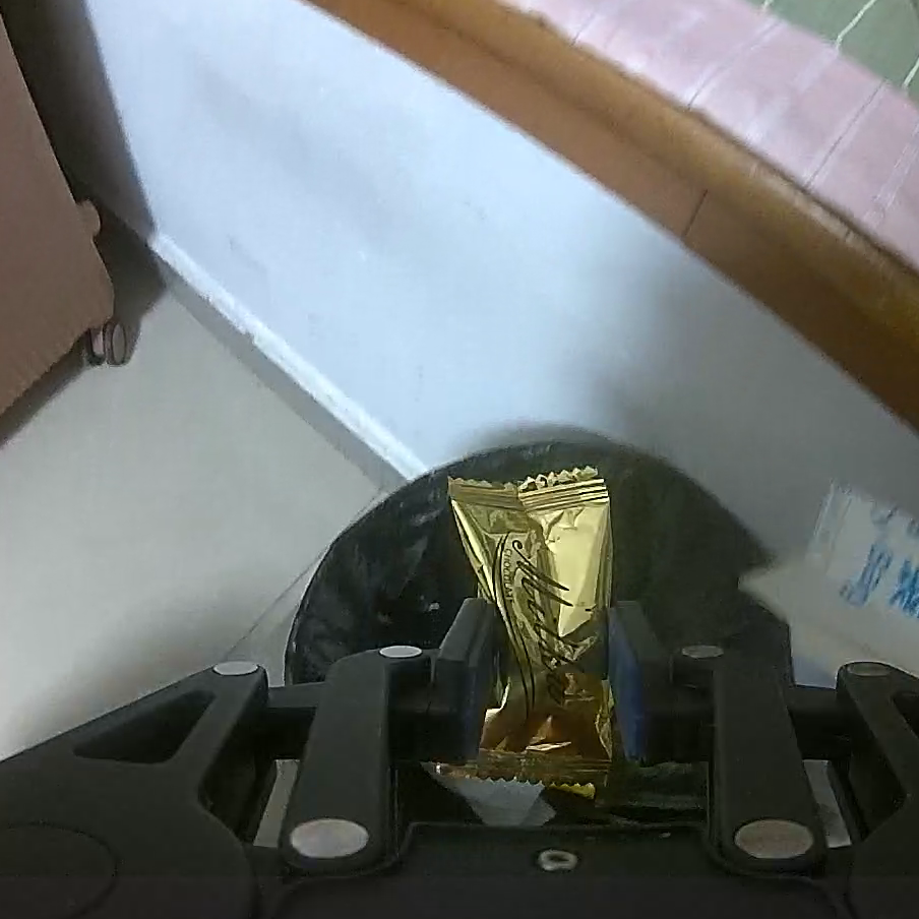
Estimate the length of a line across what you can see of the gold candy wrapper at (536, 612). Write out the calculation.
Real size ~ 6.8 cm
Endpoints: (527, 479), (549, 784)
Apparent size = sqrt((549 - 527)**2 + (784 - 479)**2) = 306 px
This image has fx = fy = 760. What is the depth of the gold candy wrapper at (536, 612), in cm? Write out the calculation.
Depth = focal length * real size / apparent size = 760 * 6.8 / 306 = 16.9 cm
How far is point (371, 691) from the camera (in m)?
0.088
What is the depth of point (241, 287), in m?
0.717
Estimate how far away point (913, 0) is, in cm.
28.1
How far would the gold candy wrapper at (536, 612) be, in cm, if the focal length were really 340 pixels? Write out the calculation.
Depth = focal length * real size / apparent size = 340 * 6.8 / 306 = 7.6 cm
